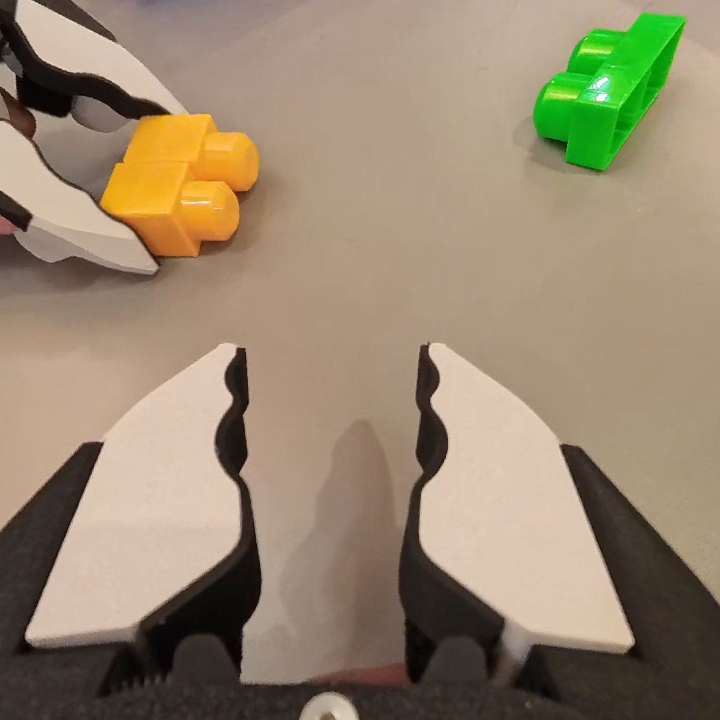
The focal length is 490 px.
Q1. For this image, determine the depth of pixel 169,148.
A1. 23.8 cm

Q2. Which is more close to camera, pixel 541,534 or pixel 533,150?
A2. pixel 541,534

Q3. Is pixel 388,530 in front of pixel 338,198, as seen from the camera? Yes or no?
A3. yes

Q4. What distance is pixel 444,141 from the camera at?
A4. 26.2 cm

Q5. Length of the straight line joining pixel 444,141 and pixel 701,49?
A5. 13.7 cm

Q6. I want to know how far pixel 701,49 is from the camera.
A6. 26.9 cm

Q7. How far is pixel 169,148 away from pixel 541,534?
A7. 23.9 cm

